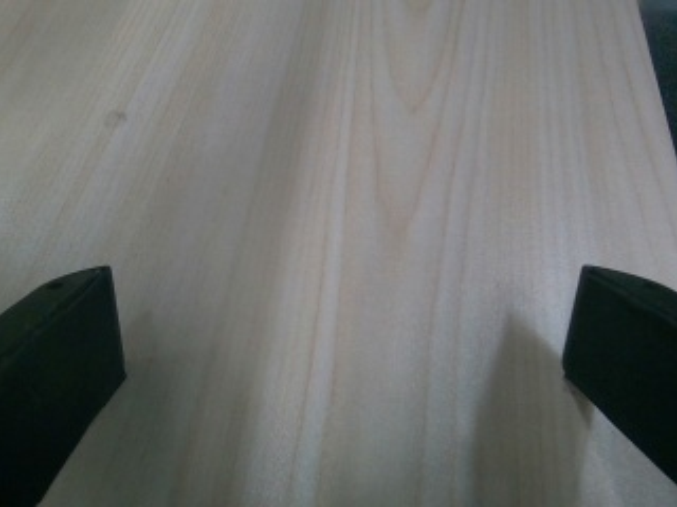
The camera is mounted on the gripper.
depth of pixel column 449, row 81 The camera is 13.9 centimeters from pixel column 449, row 81.
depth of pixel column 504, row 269 The camera is 11.2 centimeters from pixel column 504, row 269.
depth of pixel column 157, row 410 The camera is 9.0 centimeters from pixel column 157, row 410.
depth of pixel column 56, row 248 The camera is 10.4 centimeters from pixel column 56, row 248.
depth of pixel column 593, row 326 The camera is 8.1 centimeters from pixel column 593, row 326.
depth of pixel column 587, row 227 The camera is 11.9 centimeters from pixel column 587, row 227.
